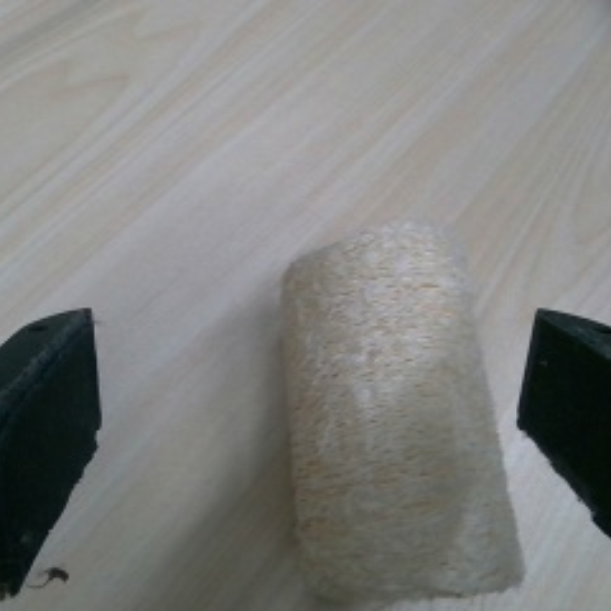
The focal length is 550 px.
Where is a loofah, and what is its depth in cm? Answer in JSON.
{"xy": [406, 528], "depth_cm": 10.7}
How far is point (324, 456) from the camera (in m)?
0.120
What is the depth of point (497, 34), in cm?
23.9
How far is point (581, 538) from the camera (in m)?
0.153
